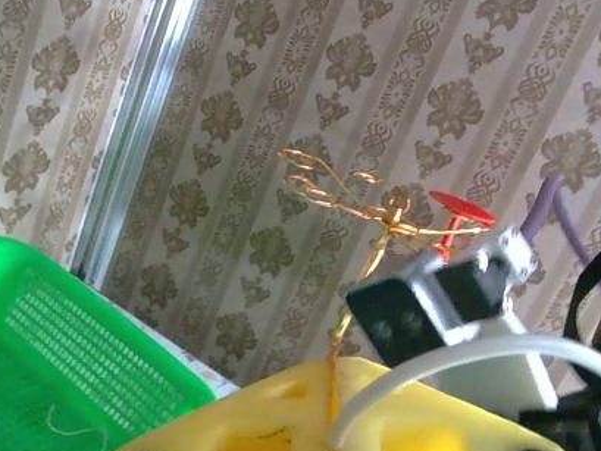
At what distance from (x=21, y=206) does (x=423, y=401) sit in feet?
2.486

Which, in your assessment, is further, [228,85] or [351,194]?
[228,85]

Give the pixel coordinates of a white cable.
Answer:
[497,347]

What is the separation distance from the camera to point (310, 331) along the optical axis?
77.5 cm

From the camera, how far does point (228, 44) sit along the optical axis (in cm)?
75.4

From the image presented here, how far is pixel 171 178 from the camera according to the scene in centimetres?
82.4

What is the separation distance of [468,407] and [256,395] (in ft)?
0.093

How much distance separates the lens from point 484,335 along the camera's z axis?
8.35 inches

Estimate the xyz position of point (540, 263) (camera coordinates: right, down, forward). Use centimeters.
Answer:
(27.3, 4.3, 64.5)

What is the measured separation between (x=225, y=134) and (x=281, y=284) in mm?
217

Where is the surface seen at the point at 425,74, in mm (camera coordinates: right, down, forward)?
(148, -179, 660)

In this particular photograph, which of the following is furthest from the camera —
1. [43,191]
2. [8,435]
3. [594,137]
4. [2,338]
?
[43,191]

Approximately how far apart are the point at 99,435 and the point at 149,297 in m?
0.307

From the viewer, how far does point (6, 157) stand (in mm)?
676

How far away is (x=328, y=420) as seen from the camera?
0.241 ft

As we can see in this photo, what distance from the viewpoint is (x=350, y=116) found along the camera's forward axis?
70.5 cm

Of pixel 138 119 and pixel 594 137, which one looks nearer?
pixel 594 137

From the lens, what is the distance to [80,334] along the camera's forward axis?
2.053 ft
